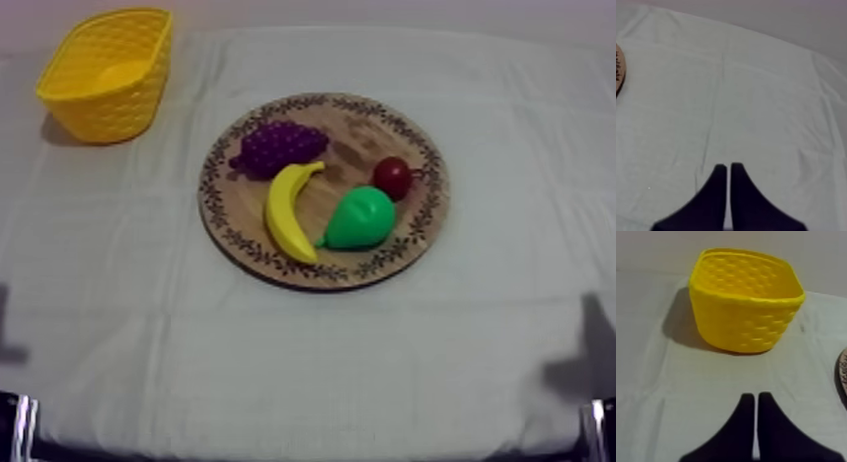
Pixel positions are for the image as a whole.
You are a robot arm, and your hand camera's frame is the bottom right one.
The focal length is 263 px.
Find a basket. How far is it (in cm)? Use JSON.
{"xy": [745, 300], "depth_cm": 37.5}
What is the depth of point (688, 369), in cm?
40.1
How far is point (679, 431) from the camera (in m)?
0.311
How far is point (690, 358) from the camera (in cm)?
42.1
